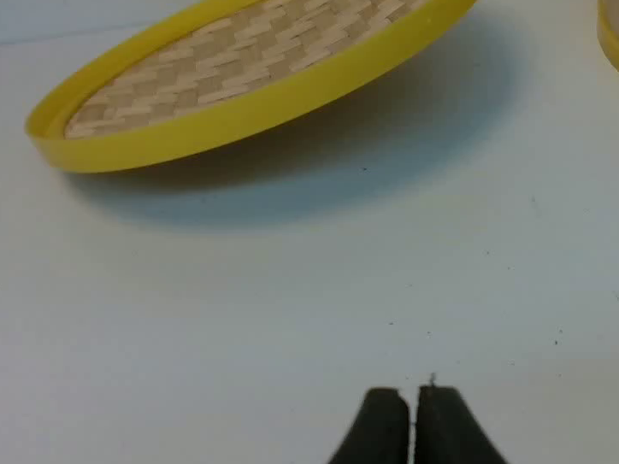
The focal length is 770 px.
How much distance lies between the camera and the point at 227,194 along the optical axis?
0.389 meters

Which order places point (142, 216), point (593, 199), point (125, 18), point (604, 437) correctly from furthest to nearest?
point (125, 18) → point (142, 216) → point (593, 199) → point (604, 437)

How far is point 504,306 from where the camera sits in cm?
30.0

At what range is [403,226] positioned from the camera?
0.348 metres

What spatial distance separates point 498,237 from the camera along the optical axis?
0.332 m

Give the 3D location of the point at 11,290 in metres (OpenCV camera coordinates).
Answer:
(-0.131, 0.026, 0.359)

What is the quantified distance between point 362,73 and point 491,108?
12.0 centimetres

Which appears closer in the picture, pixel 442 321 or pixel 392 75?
pixel 442 321

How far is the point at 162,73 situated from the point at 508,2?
0.747 ft

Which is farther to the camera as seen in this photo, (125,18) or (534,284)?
(125,18)

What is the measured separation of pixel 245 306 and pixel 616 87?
0.776ft

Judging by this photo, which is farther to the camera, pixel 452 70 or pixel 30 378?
pixel 452 70

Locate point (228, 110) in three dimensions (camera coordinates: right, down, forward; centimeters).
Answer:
(-3.2, -4.8, 31.3)

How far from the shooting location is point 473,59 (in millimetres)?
456

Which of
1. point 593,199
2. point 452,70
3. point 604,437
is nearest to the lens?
point 604,437

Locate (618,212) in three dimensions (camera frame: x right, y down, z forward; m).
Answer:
(0.137, -0.009, 0.332)

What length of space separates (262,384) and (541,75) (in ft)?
0.822

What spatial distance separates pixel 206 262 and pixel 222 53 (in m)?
0.173

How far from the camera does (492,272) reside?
12.44 inches

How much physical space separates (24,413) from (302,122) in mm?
209

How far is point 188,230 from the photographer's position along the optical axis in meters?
0.373

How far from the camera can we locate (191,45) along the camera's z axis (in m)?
0.495

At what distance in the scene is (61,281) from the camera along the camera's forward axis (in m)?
0.359
